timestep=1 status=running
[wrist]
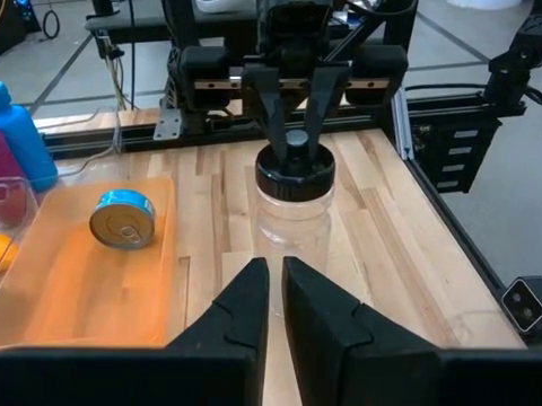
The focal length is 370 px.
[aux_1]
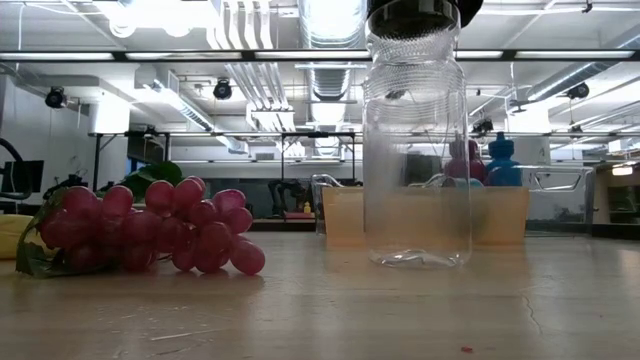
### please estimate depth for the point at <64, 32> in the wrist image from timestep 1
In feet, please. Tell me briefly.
Maybe 14 feet.

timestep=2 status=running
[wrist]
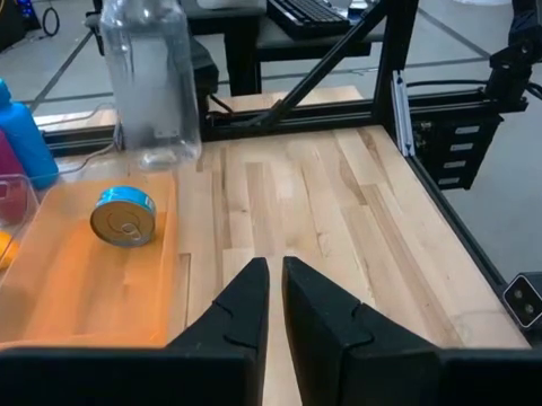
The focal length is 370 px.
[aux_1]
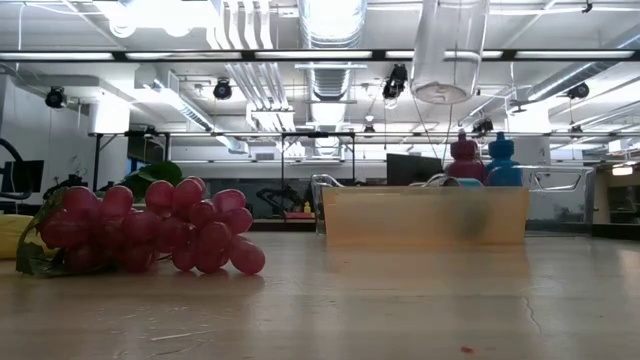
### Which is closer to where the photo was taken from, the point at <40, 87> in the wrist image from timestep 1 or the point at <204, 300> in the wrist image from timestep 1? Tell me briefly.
The point at <204, 300> in the wrist image from timestep 1 sits closer.

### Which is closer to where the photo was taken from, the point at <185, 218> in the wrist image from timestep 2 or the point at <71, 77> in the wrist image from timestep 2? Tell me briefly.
Going with the point at <185, 218> in the wrist image from timestep 2.

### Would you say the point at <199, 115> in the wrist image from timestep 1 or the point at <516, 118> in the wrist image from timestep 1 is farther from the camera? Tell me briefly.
The point at <516, 118> in the wrist image from timestep 1 is the more distant one.

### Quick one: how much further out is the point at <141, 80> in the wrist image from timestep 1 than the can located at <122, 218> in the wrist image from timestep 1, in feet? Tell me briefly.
The point at <141, 80> in the wrist image from timestep 1 sits 8 feet further back.

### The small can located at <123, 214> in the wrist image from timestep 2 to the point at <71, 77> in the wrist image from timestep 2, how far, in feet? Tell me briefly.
Roughly 11 feet.

